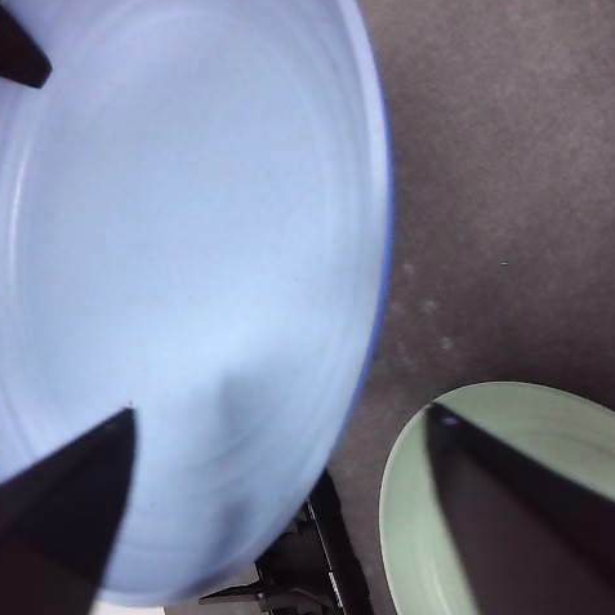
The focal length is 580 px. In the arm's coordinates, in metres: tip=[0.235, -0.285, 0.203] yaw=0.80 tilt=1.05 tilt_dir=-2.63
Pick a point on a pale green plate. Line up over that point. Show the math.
Pale green plate: at (570, 433)
Spot straight below the gripper: (287, 423)
Offset right in the image: about -0.045 m (measured in the arm's xy plane; from this camera angle, the point appears right of the landing spot)
Offset up in the image: about -0.047 m
Image right, in the arm's axes = (cos(yaw), sin(yaw)) = (cos(0.80), sin(0.80)) = (0.697, 0.717)
Image up, in the arm's axes = (-sin(yaw), cos(yaw)) = (-0.717, 0.697)
Move = offset right * image right + offset up * image up = -0.045 * (0.697, 0.717) + (-0.047) * (-0.717, 0.697) = (0.002, -0.065) m
New position = tip + move = (0.235, -0.285) + (0.002, -0.065) = (0.237, -0.350) m
Length of the move = sqrt(0.002^2 + (-0.065)^2) = 0.065 m
Lined up before moving (within 0.02 m)? 0.065 >= 0.02, so no
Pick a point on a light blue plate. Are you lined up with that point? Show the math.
Light blue plate: at (169, 224)
Spot straight below the gripper: (287, 423)
Offset right in the image: about -0.057 m
Offset up in the image: about 0.047 m
Image right, in the arm's axes = (cos(yaw), sin(yaw)) = (cos(0.80), sin(0.80)) = (0.697, 0.717)
Image up, in the arm's axes = (-sin(yaw), cos(yaw)) = (-0.717, 0.697)
Move = offset right * image right + offset up * image up = -0.057 * (0.697, 0.717) + 0.047 * (-0.717, 0.697) = (-0.073, -0.008) m
New position = tip + move = (0.235, -0.285) + (-0.073, -0.008) = (0.162, -0.293) m
Length of the move = sqrt((-0.073)^2 + (-0.008)^2) = 0.073 m
Lined up (within 0.02 m)? 0.073 >= 0.02, so no
